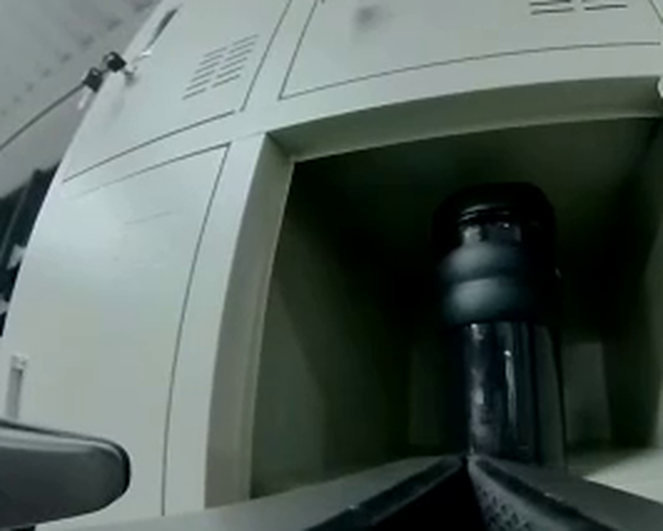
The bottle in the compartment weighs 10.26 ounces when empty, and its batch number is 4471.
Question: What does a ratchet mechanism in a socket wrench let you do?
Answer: It lets you turn a fastener in one direction while swinging the handle back freely without removing the tool.

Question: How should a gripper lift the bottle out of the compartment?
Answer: Grip its sides firmly and keep it upright

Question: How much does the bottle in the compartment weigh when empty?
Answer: 10.26 ounces

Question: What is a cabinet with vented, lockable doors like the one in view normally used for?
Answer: Storing belongings securely

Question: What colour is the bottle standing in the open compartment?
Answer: The bottle is black.

Question: What depth would a depth sensor at the camera report for the bottle at [507, 327]? Tell me briefly.
Answer: 20.2 centimetres from the camera.

